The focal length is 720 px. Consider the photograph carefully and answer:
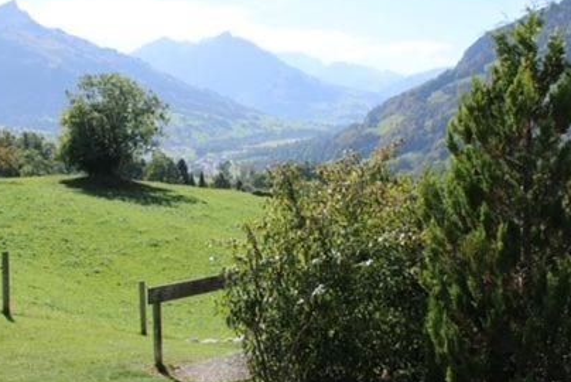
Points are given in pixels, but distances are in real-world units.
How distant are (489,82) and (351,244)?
3254 millimetres

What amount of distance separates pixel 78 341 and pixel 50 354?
7.76 ft

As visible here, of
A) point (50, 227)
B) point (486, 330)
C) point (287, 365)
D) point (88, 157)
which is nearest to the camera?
point (486, 330)

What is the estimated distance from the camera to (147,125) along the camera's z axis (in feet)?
224

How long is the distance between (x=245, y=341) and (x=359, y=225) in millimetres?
2589

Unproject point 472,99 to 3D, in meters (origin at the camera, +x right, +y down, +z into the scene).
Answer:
(2.69, -1.31, 10.17)

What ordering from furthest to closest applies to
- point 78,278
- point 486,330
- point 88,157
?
point 88,157 > point 78,278 > point 486,330

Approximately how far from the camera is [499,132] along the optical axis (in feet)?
31.8

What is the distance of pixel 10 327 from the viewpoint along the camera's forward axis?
18206 millimetres

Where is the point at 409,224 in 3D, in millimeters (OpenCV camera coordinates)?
(2054, 551, 11855)

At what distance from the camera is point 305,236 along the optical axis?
11.4 metres

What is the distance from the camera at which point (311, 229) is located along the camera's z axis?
37.5 feet

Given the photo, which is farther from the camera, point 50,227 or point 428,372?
point 50,227

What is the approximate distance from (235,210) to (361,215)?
4771cm

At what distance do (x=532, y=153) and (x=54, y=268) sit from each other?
93.7 feet

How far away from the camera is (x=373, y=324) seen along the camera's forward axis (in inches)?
443

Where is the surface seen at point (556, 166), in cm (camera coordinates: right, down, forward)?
(355, -32, 925)

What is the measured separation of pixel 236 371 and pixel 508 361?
5.68 metres

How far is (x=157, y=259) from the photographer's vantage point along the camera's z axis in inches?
1501

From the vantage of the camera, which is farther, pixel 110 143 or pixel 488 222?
pixel 110 143

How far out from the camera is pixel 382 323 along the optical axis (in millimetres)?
11297

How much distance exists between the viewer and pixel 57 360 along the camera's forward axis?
46.9 ft
